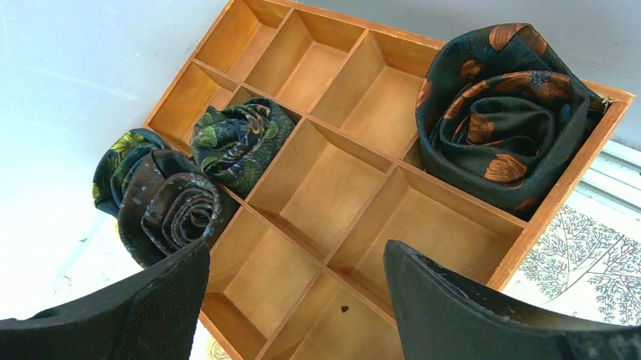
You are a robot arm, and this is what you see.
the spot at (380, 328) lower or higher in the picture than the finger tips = lower
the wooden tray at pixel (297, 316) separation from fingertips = 114mm
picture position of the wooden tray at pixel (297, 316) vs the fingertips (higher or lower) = lower
